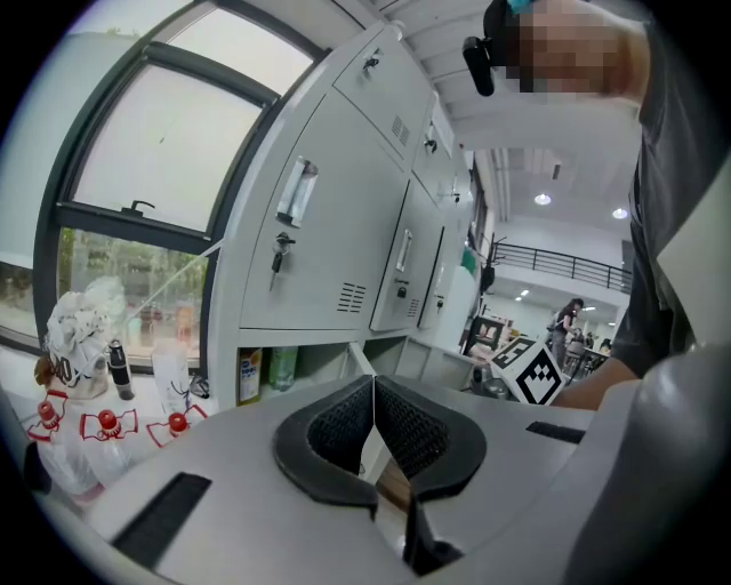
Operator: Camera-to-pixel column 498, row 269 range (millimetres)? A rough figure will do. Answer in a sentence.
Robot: Pixel column 498, row 269 is at a depth of 5081 mm.
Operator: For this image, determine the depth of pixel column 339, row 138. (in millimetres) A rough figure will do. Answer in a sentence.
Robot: Pixel column 339, row 138 has a depth from the camera of 250 mm.
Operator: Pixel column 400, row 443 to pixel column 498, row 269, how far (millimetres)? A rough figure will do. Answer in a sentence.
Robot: The actual distance between pixel column 400, row 443 and pixel column 498, row 269 is close to 6681 mm.
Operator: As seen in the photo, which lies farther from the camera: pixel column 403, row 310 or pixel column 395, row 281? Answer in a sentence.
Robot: Comparing pixel column 403, row 310 with pixel column 395, row 281, the object at greater depth is pixel column 403, row 310.
